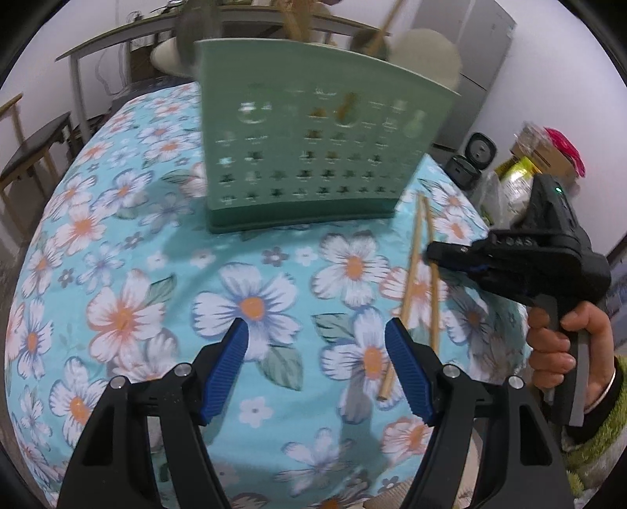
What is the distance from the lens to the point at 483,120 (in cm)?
147.5

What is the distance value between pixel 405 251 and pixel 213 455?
0.209m

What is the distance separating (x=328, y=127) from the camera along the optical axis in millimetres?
135

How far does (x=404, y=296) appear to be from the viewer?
176 millimetres

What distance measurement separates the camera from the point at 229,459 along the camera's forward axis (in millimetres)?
89

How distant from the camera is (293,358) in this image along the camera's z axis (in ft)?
0.436

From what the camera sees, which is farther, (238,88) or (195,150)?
(195,150)

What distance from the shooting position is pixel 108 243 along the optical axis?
143 mm

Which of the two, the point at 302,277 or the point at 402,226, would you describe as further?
the point at 402,226

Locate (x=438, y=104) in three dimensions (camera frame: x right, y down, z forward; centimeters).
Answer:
(9.3, -11.8, 13.2)

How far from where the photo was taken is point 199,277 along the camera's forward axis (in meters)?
0.148

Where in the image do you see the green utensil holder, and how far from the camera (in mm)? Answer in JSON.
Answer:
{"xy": [314, 157], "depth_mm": 152}

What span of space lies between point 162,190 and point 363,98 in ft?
0.609

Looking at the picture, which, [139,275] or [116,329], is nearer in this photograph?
[116,329]

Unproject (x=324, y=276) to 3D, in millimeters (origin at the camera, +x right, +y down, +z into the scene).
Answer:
(8, 9, 171)

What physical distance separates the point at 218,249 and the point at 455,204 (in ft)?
0.923

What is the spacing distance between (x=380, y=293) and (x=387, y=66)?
0.156 m

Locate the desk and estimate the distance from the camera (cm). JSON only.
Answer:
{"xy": [118, 255], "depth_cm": 14.0}

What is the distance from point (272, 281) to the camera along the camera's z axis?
15.9cm
